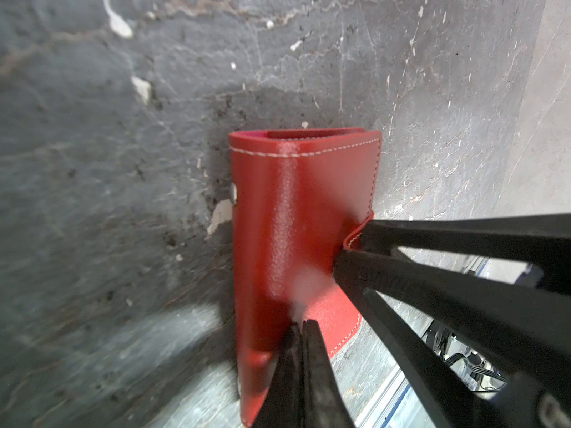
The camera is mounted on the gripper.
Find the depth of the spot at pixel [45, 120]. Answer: 0.052 m, roughly.
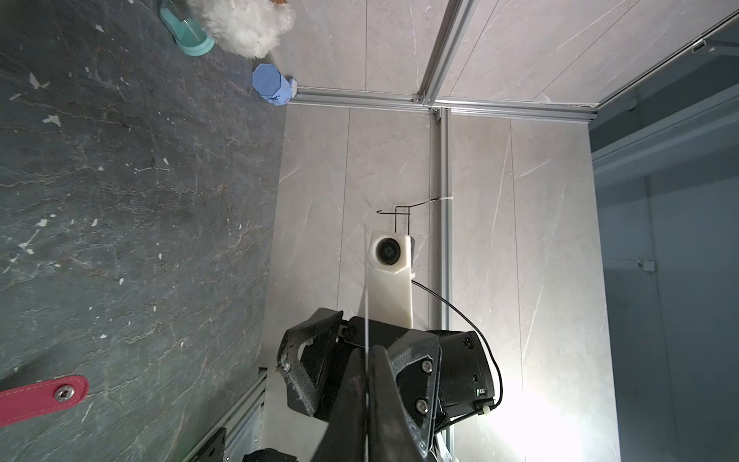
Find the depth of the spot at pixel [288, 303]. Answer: 0.709 m, roughly.
